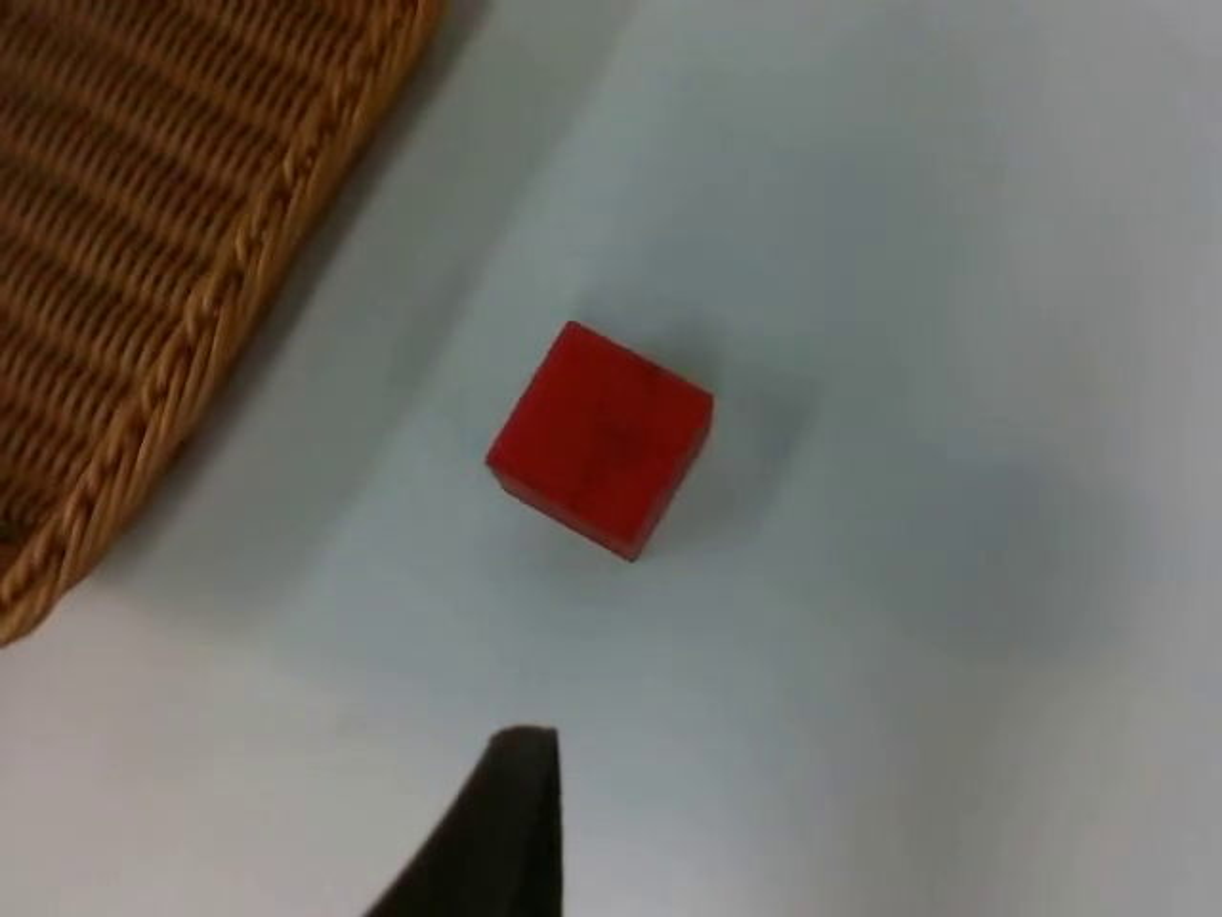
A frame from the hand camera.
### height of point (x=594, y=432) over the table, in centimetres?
4.8 cm

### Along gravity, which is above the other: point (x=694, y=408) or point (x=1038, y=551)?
point (x=694, y=408)

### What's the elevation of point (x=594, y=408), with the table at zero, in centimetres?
4.8 cm

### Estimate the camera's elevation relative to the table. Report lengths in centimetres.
36.8 cm

